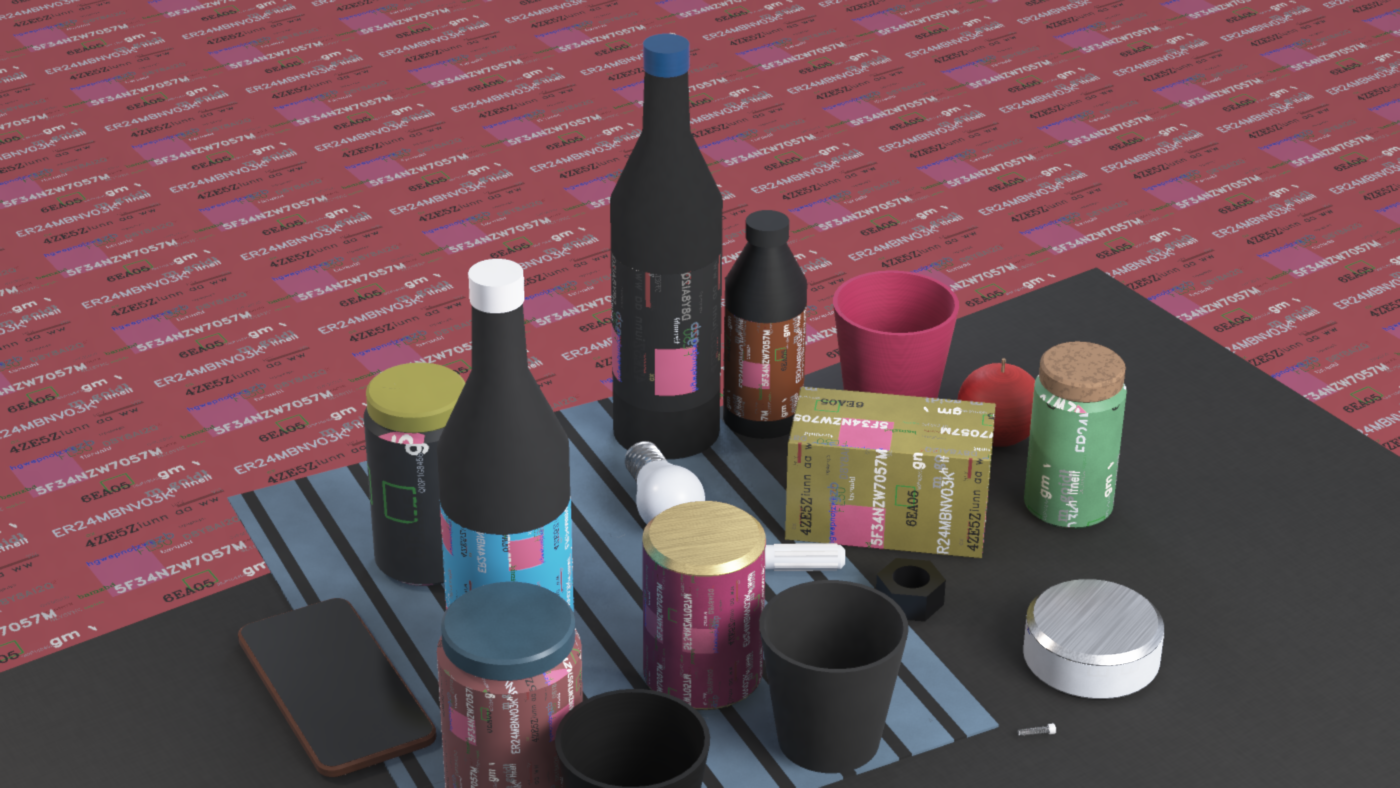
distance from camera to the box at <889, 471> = 5.5 ft.
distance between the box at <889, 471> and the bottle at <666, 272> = 0.7 ft.
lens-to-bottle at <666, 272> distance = 5.6 ft.
